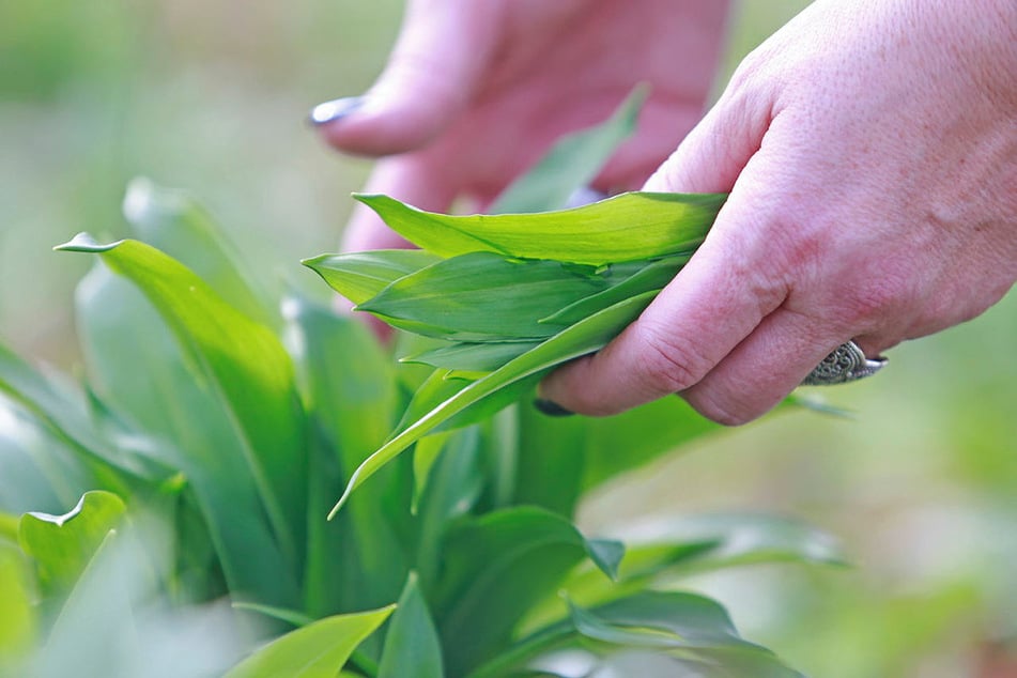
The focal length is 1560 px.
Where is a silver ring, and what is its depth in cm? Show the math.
Location: (844, 367)
Edge pixels: (802, 381), (885, 358)
Apparent size = √((885 − 802)² + (381 − 358)²) = 86 px
Physical size ≈ 2.1 cm
Depth = focal length × physical size ÷ apparent size = 1560 × 2.1 ÷ 86 = 38.1 cm
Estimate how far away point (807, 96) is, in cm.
33.9
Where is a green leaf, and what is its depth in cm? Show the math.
Location: (563, 228)
Edge pixels: (357, 199), (710, 225)
Apparent size = √((710 − 357)² + (225 − 199)²) = 354 px
Physical size ≈ 8.0 cm
Depth = focal length × physical size ÷ apparent size = 1560 × 8.0 ÷ 354 = 35.3 cm
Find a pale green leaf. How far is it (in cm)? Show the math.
Location: (228, 372)
Edge pixels: (135, 241), (289, 600)
Apparent size = √((289 − 135)² + (600 − 241)²) = 391 px
Physical size ≈ 10.1 cm
Depth = focal length × physical size ÷ apparent size = 1560 × 10.1 ÷ 391 = 40.3 cm
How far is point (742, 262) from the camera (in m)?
0.337
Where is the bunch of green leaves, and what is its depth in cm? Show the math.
Location: (515, 283)
Edge pixels: (333, 508), (721, 194)
Apparent size = √((721 − 333)² + (508 − 194)²) = 499 px
Physical size ≈ 11.3 cm
Depth = focal length × physical size ÷ apparent size = 1560 × 11.3 ÷ 499 = 35.3 cm
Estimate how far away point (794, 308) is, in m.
0.350
